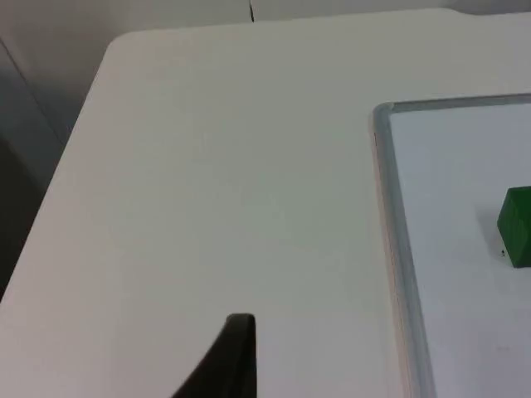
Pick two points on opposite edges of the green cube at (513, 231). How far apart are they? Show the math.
Actual size ≈ 6.6 cm
Endpoints: (513, 187), (513, 266)
Apparent size = 266 − 187 = 79 px
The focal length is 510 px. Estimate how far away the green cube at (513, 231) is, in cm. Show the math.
Depth = focal length × actual size ÷ apparent size = 510 × 6.6 ÷ 79 = 42.6 cm
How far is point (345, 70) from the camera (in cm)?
63.1
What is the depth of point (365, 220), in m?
0.477
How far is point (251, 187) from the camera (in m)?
0.519
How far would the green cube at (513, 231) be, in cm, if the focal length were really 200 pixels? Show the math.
Depth = focal length × actual size ÷ apparent size = 200 × 6.6 ÷ 79 = 16.7 cm
